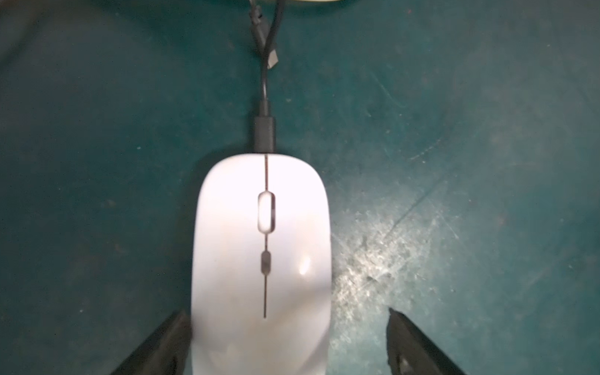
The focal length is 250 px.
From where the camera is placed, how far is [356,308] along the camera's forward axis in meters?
0.127

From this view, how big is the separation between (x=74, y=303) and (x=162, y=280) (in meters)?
0.037

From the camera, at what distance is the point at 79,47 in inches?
4.11

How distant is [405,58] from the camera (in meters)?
0.134

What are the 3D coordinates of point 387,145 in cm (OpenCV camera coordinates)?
(4.5, -2.1, 13.2)

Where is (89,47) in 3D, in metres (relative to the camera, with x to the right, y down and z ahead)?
(-0.094, -0.059, 0.105)

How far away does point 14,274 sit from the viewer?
3.86 inches

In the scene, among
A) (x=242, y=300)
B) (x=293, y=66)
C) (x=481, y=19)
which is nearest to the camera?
(x=242, y=300)

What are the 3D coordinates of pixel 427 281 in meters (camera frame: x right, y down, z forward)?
(0.067, 0.047, 0.135)

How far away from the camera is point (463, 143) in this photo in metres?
0.141

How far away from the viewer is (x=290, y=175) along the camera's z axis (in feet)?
0.332

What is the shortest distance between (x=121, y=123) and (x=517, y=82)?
0.688ft

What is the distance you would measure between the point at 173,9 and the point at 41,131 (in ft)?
0.252

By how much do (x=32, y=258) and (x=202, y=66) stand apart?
0.352ft

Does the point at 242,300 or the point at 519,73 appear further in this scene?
the point at 519,73

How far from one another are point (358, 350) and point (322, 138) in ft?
0.334

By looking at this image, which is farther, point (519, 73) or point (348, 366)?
point (519, 73)

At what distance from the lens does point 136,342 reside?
0.107 meters

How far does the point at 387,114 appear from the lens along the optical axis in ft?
0.434

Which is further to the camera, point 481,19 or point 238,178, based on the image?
point 481,19

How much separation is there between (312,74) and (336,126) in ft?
0.089

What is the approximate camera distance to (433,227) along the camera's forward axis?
5.38 inches

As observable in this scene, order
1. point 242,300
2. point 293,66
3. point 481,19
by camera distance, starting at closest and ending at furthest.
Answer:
point 242,300, point 293,66, point 481,19
